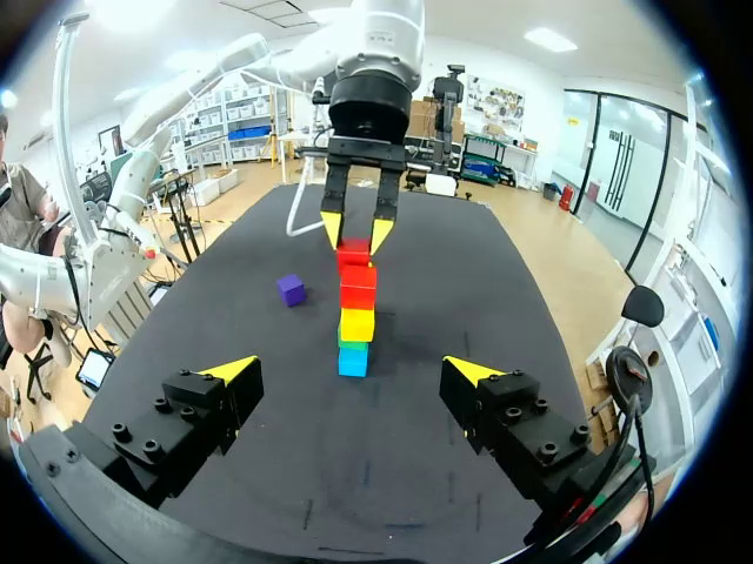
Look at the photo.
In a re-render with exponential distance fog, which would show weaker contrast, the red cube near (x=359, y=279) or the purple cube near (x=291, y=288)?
the purple cube
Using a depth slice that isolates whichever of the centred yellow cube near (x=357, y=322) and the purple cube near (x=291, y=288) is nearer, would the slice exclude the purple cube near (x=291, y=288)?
yes
